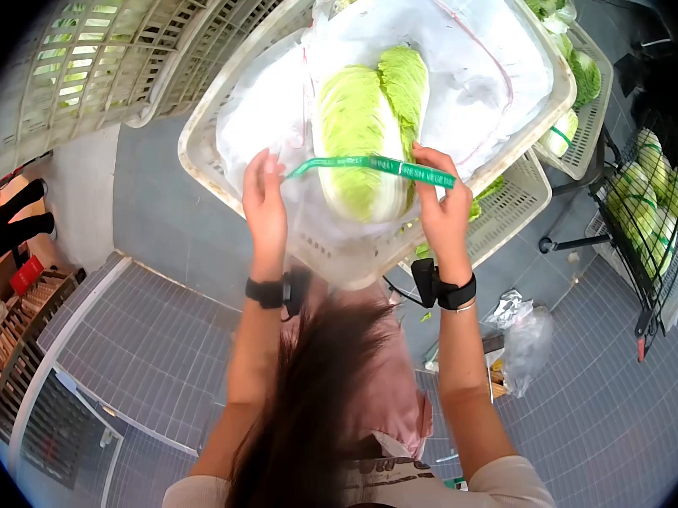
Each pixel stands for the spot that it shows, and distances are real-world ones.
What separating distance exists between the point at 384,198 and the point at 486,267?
1.327 meters

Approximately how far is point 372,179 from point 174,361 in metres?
1.253

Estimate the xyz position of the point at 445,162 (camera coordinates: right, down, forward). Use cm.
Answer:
(11.7, -10.2, 25.8)

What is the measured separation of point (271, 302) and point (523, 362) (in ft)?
5.920

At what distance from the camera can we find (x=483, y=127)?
318mm

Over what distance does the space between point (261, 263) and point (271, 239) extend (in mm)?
32

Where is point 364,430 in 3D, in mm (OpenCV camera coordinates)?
(39, 286, 350)

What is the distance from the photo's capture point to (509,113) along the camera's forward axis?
0.960 ft

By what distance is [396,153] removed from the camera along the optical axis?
0.288m

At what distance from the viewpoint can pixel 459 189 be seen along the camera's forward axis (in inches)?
10.30

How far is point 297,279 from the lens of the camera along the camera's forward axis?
365mm

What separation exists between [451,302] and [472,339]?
2.79 inches

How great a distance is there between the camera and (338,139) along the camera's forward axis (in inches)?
10.72

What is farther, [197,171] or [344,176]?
[197,171]

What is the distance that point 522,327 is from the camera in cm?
146.5

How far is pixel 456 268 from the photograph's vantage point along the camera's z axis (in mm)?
294

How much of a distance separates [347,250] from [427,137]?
261 mm

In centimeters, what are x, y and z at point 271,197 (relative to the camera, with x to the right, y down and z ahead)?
(-8.2, -6.9, 30.8)

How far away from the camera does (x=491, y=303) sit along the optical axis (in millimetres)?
1456

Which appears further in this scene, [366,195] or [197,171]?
[197,171]
